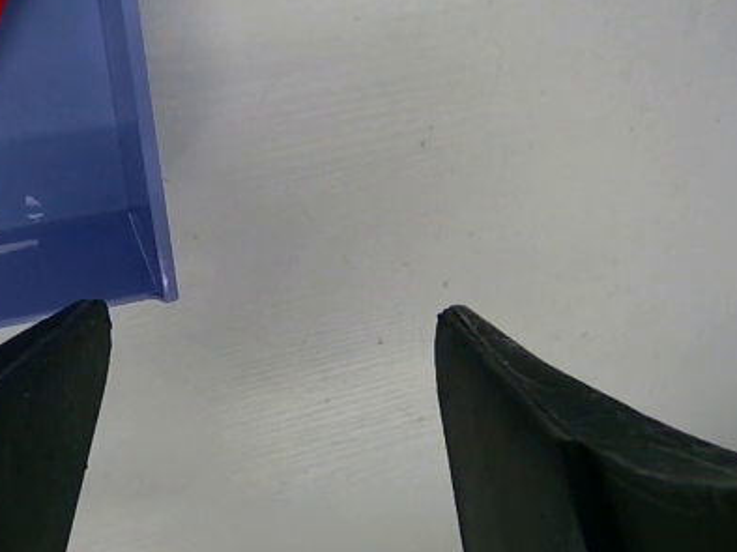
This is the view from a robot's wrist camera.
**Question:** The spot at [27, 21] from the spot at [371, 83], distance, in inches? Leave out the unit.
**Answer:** 5.0

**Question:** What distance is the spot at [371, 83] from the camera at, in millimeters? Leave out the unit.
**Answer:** 282

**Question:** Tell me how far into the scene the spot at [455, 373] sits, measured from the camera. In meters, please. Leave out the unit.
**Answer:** 0.132

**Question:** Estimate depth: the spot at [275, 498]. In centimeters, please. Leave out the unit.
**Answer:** 34.8

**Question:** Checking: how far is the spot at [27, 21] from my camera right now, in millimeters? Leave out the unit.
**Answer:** 221

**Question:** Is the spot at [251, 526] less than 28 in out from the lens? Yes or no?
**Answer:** Yes.

